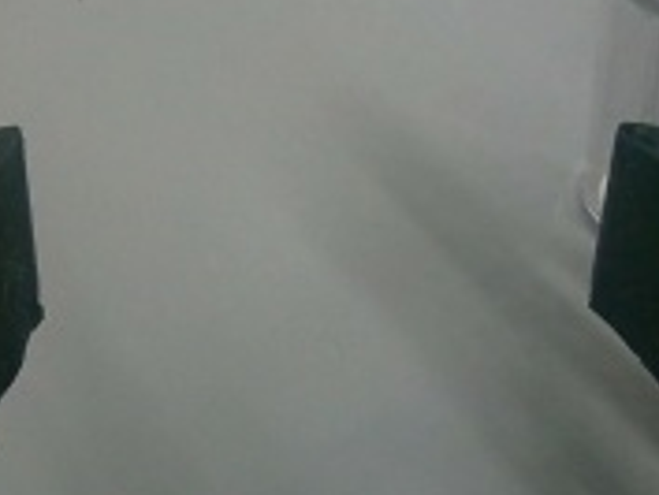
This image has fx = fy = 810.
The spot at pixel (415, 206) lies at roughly 15.4 cm from the camera.
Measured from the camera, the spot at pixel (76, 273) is 16.7 cm away.
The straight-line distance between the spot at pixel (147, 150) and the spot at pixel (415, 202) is 6.0 cm.
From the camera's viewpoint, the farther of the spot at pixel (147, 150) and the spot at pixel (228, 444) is the spot at pixel (147, 150).
